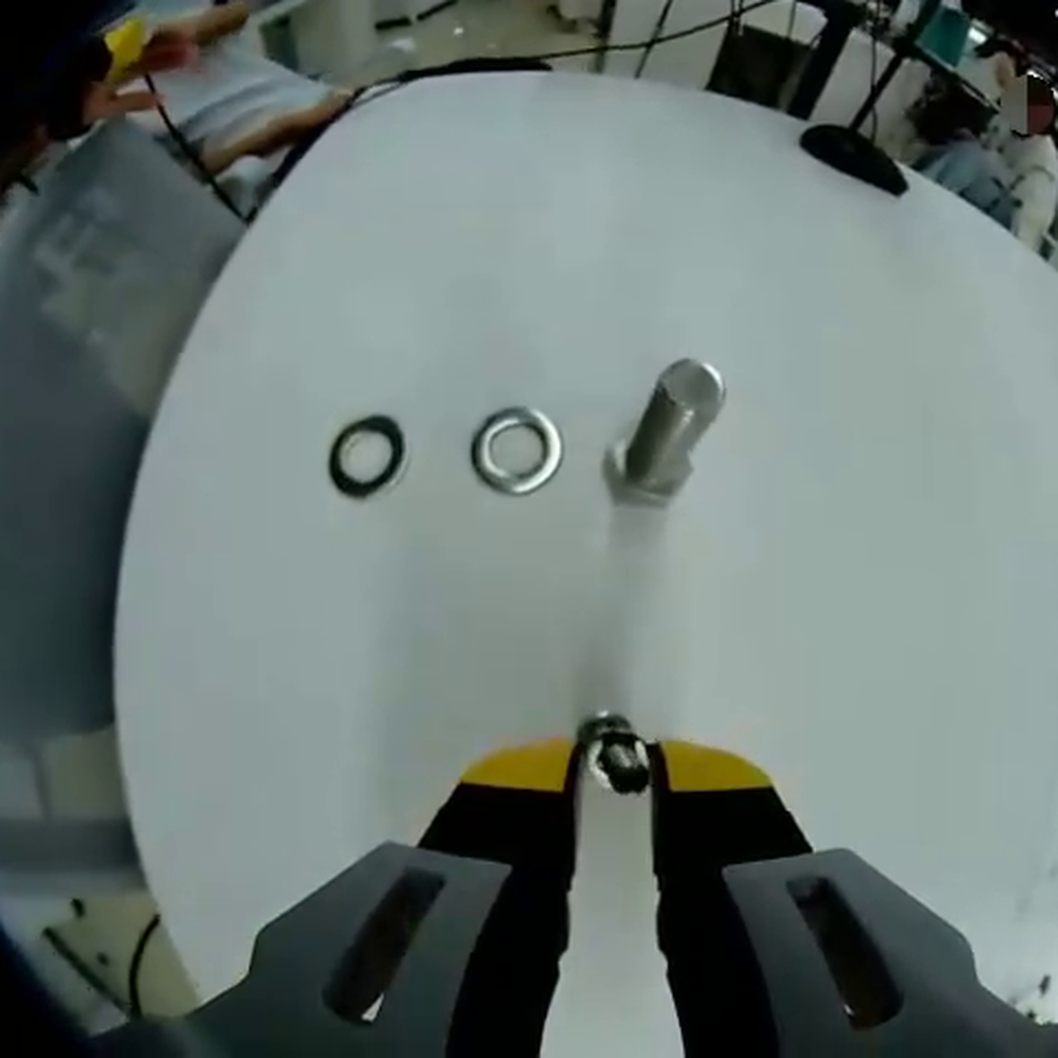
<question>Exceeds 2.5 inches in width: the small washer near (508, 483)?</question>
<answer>no</answer>
